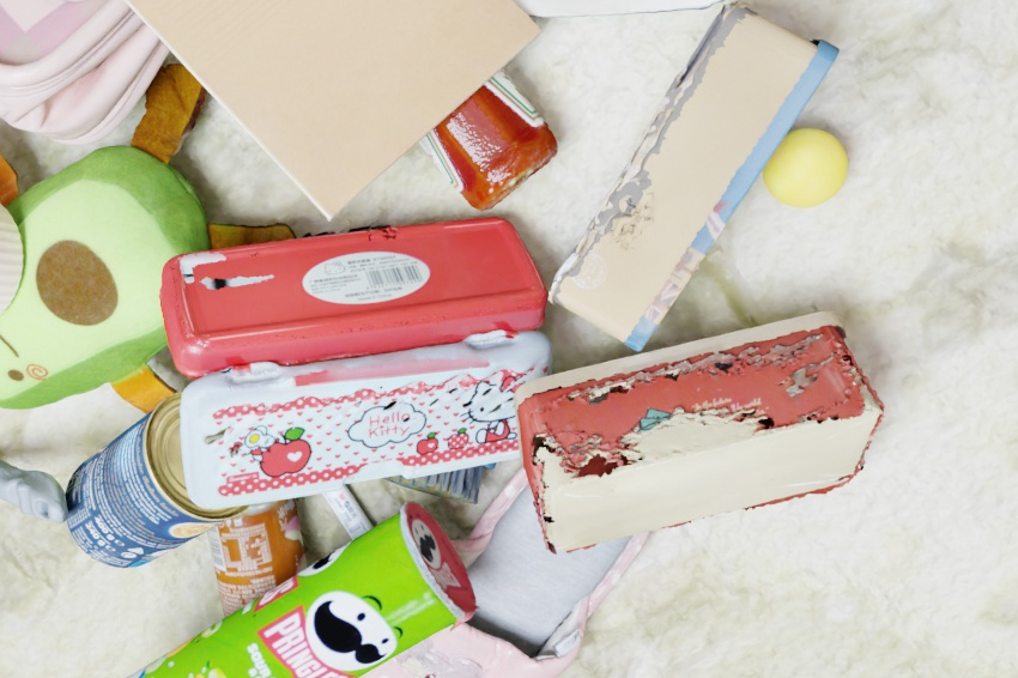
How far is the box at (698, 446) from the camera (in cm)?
55.2
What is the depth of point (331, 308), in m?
0.54
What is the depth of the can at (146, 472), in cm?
63.6
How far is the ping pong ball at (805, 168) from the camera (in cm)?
55.7
